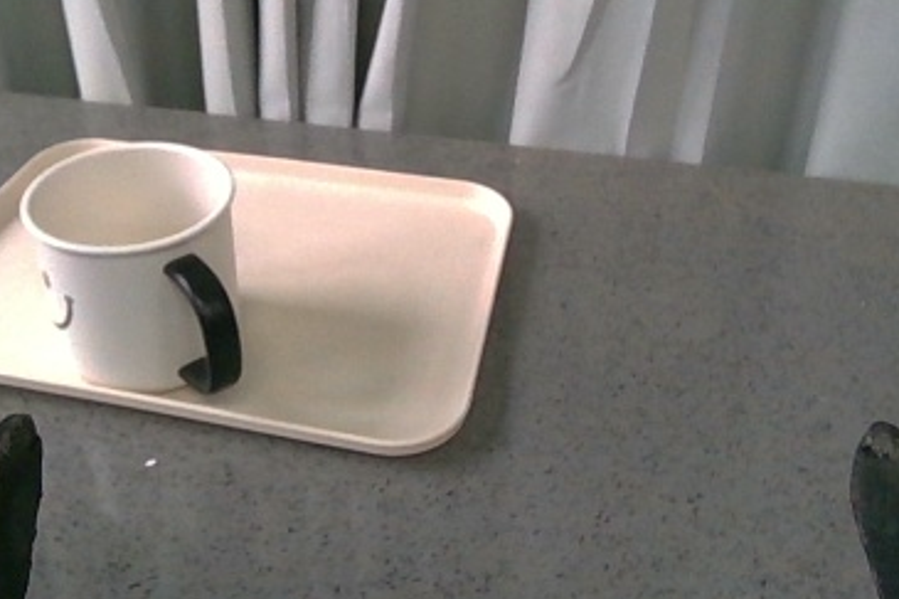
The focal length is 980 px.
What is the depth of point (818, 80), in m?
0.608
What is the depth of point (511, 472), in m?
0.417
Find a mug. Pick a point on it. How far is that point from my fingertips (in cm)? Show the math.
Where the fingertips would meet: pixel (444, 449), depth ≈ 10.0 cm
Mug: pixel (129, 223), depth ≈ 49.2 cm
Forward = object depth - fingertip depth = 49.2 - 10.0 = 39.2 cm
Right of the fingertips ≈ -12.7 cm
Down from the fingertips ≈ -2.5 cm
Total distance = √(forward² + right² + down²) = √(39.2² + (-12.7)² + (-2.5)²) = 41.3 cm
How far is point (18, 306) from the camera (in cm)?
51.7
